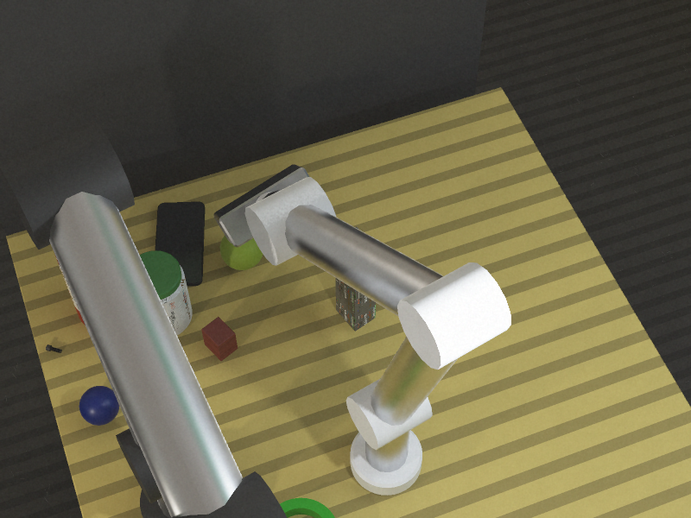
Question: Tell me if the block seen at (219,338) would slide into a 0.02 m opening without touching the sides. Write 1 for yes and 0 for no.
Answer: 0

Question: distance from camera to the block seen at (219,338), in metres?
Answer: 1.76

